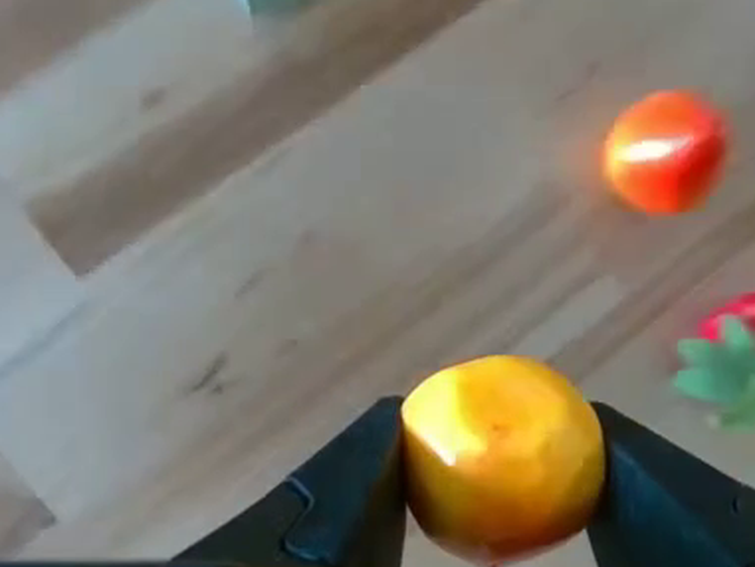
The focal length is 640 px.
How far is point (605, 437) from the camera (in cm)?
8.8
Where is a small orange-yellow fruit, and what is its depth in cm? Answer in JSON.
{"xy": [502, 453], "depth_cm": 8.3}
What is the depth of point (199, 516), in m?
0.161
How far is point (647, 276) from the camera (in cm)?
18.1
